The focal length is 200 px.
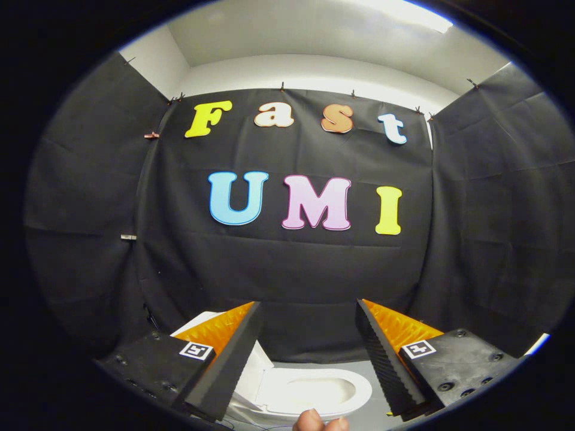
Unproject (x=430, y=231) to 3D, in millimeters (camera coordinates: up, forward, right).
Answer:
(-101, 936, 844)

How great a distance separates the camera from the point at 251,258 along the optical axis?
3.029 ft

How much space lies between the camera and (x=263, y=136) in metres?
1.021

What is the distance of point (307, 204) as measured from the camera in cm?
96.2

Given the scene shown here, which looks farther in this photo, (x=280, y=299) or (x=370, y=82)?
(x=370, y=82)

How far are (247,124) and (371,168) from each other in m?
0.776

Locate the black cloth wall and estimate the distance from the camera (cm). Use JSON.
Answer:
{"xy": [306, 269], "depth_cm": 91.6}

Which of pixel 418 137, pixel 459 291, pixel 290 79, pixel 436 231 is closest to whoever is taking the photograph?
pixel 459 291

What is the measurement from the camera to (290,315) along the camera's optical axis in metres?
0.901

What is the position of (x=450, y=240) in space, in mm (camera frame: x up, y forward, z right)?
(-153, 800, 888)

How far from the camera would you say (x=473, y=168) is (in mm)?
658

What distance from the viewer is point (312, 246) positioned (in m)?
0.929

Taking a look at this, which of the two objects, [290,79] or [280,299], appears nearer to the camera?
[280,299]

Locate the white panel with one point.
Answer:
[246,365]

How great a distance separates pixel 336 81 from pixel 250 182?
109.8cm

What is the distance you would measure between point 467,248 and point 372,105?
1.181m

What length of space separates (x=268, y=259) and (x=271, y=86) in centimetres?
129.1

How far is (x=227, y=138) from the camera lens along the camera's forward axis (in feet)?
3.351

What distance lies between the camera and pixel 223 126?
40.69 inches
